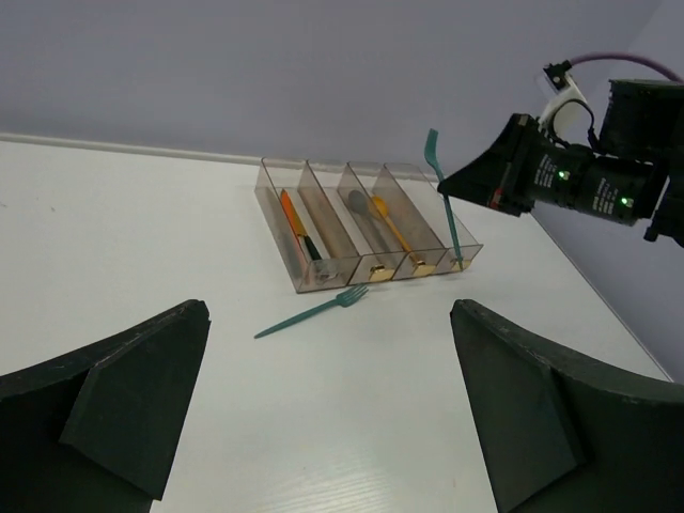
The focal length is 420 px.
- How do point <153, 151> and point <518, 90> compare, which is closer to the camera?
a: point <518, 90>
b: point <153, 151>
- b
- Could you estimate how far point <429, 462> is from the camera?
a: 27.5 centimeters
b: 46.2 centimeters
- b
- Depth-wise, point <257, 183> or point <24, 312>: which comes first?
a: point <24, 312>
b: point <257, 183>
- a
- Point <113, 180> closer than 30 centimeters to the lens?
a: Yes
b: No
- b
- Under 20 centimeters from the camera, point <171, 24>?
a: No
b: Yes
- a
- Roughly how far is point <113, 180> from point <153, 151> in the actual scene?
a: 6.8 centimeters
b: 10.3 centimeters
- b
